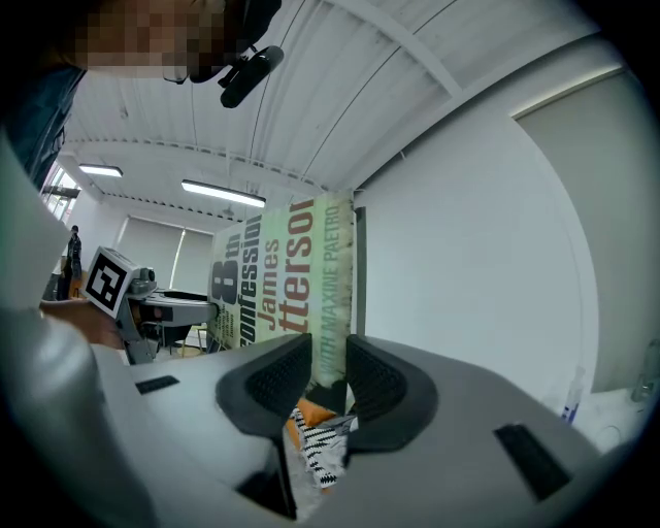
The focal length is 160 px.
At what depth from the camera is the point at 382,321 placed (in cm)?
126.5

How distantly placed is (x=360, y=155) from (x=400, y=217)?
902mm

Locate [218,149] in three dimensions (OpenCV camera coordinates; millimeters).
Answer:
(-1364, -1366, 1400)

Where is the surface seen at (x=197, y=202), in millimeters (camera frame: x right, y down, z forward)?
(-2677, -1182, 2464)

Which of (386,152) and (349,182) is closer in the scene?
(386,152)

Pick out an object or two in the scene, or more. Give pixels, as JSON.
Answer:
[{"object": "book", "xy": [299, 278]}]

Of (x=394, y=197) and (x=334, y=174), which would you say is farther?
(x=334, y=174)

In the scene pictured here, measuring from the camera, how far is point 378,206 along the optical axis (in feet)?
5.189

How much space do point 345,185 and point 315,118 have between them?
0.923 meters

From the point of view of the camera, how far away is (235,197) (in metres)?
1.809

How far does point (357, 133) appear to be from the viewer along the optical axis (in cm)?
129.5

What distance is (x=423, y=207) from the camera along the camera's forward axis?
1102 millimetres

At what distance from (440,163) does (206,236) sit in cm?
434.3

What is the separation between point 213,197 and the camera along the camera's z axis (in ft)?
7.704

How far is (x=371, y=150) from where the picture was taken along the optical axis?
4.836 ft

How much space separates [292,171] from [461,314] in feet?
7.463

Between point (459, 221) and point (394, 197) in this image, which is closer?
point (459, 221)

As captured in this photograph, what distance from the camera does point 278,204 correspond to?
2642 millimetres
